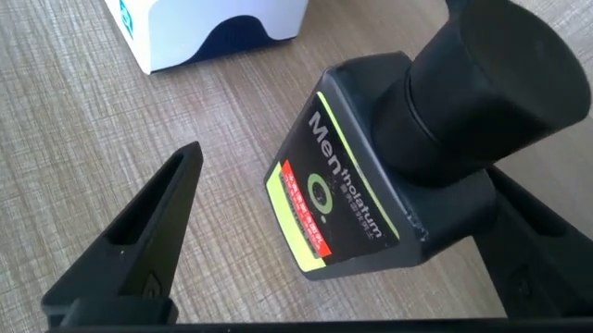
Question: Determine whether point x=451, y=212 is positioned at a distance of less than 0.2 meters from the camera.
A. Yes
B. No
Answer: A

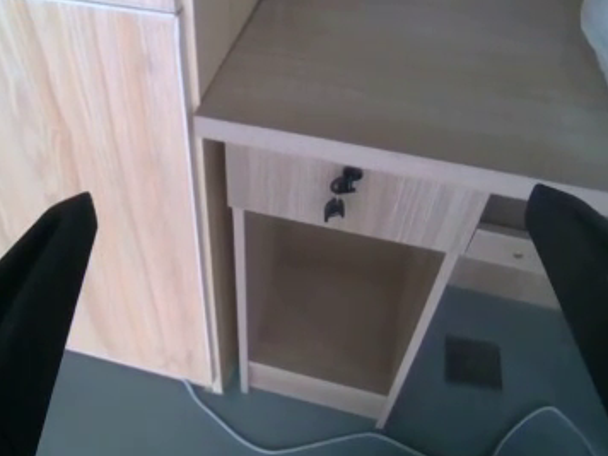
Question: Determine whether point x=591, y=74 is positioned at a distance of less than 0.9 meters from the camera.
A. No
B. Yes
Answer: B

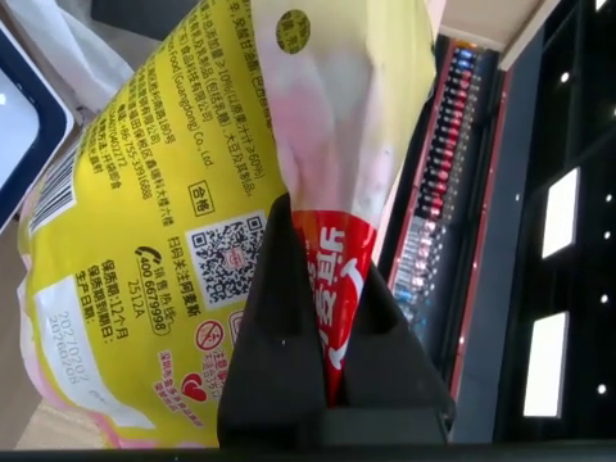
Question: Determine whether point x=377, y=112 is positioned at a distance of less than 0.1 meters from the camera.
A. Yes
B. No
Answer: A

